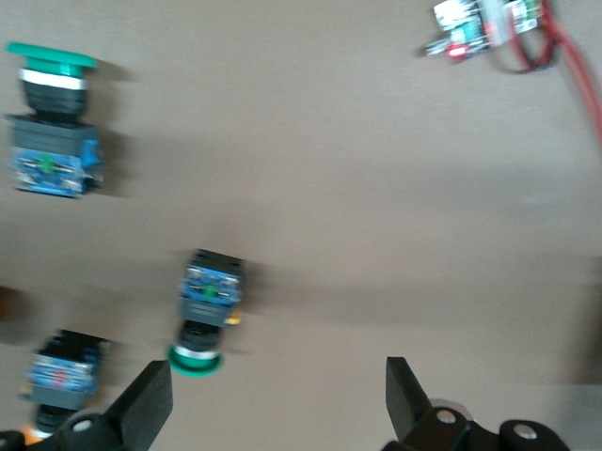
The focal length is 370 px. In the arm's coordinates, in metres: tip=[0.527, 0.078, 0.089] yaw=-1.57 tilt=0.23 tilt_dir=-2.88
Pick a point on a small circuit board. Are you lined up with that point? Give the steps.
Small circuit board: pixel (480, 29)
Going straight down, the gripper lands at: (280, 274)
Gap right in the picture ≈ 0.123 m
Gap up in the picture ≈ 0.154 m
Picture right, in the arm's axes = (cos(yaw), sin(yaw)) = (cos(-1.57), sin(-1.57)) = (0.001, -1.000)
Picture up, in the arm's axes = (-sin(yaw), cos(yaw)) = (1.000, 0.001)
Move = gap right × picture right + gap up × picture up = 0.123 × (0.001, -1.000) + 0.154 × (1.000, 0.001) = (0.154, -0.123) m
New position = tip + move = (0.527, 0.078) + (0.154, -0.123) = (0.681, -0.045) m
Distance to move = √(0.154² + (-0.123)²) = 0.197 m
Lined up (within 0.02 m)? 0.197 ≥ 0.02, so no
